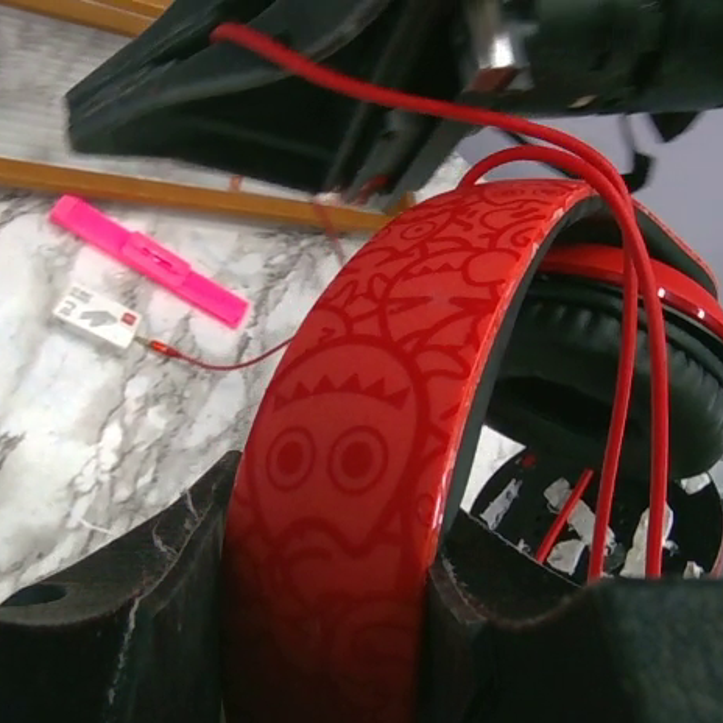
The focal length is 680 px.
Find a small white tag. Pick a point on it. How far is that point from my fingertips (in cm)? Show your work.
Where the fingertips would meet: pixel (324, 467), depth: about 14.9 cm
Small white tag: pixel (100, 317), depth: about 47.3 cm
Ahead = object depth - fingertip depth = 47.3 - 14.9 = 32.4 cm
Right of the fingertips: about -17.3 cm
Down from the fingertips: about -6.4 cm
Total distance = sqrt(ahead^2 + right^2 + down^2) = sqrt(32.4^2 + (-17.3)^2 + (-6.4)^2) = 37.3 cm
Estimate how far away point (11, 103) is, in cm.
50.9
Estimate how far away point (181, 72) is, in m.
0.175
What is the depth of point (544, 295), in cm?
16.9
